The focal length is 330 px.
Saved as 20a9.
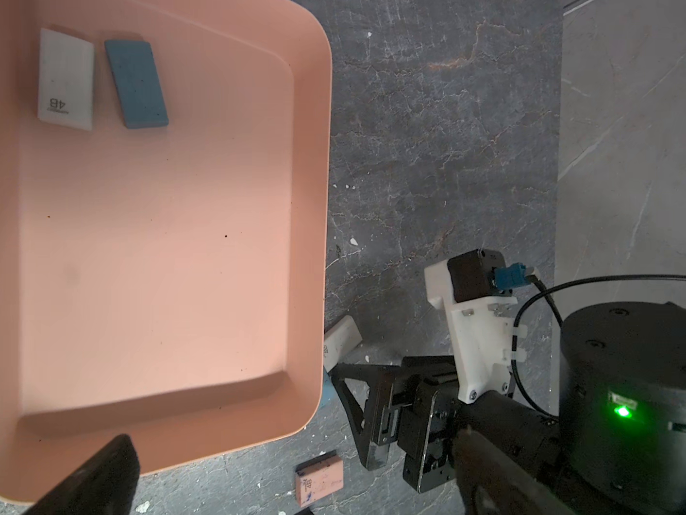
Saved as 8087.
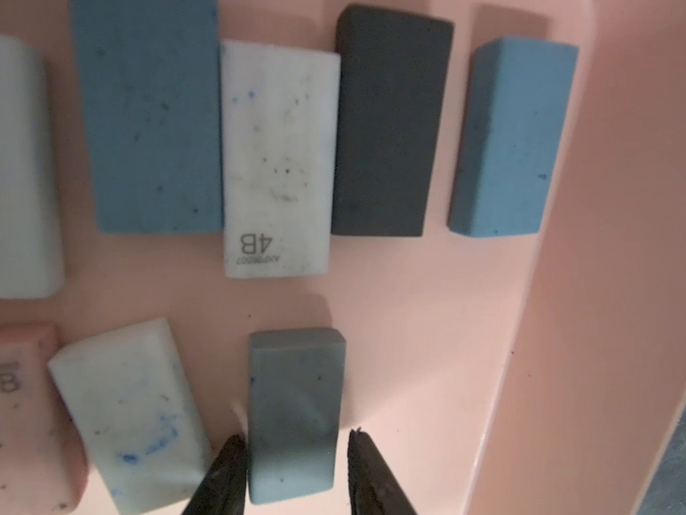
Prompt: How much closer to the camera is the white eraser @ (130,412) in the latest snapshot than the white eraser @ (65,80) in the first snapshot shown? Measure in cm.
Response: 10.3

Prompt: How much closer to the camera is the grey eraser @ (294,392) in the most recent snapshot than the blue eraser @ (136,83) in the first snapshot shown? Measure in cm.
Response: 11.4

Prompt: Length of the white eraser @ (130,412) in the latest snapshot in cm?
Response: 4.5

